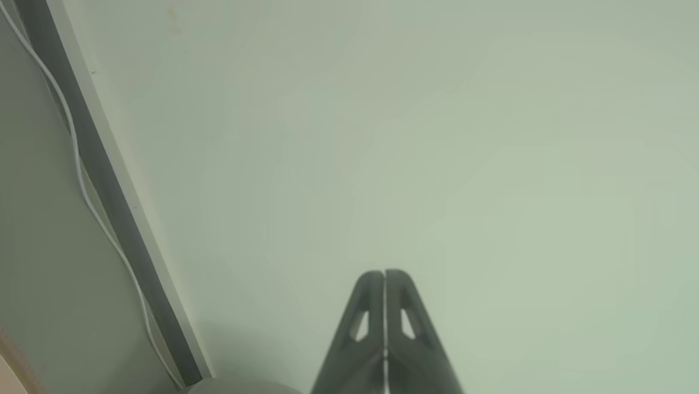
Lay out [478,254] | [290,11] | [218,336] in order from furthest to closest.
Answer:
[218,336], [478,254], [290,11]

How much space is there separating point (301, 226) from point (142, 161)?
26.7cm

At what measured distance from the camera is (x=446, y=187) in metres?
0.663

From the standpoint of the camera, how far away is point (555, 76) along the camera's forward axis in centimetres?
57.4

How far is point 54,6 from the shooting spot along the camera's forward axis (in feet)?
2.029

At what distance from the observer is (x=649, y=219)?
633 millimetres

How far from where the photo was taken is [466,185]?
657mm

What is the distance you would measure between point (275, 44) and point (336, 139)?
14.9cm

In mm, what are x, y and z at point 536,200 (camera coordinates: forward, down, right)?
(650, 4, 293)

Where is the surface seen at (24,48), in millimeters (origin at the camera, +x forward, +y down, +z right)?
(631, -200, -437)

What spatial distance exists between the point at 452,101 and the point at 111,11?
0.475m

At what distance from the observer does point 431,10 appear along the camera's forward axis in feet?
1.857

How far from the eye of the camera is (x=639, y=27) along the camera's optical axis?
53.4cm

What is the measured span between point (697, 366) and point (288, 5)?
950 millimetres

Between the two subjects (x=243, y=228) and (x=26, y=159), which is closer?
(x=26, y=159)

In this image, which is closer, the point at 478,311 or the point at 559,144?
the point at 559,144

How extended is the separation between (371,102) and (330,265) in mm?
290

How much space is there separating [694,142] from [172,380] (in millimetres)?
1021

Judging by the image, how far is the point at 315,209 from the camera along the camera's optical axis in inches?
27.93

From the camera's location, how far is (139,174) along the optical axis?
0.725 meters

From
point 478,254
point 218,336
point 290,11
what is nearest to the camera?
point 290,11

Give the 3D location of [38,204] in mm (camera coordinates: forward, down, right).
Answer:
(621, 11, -424)

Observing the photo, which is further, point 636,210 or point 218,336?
point 218,336
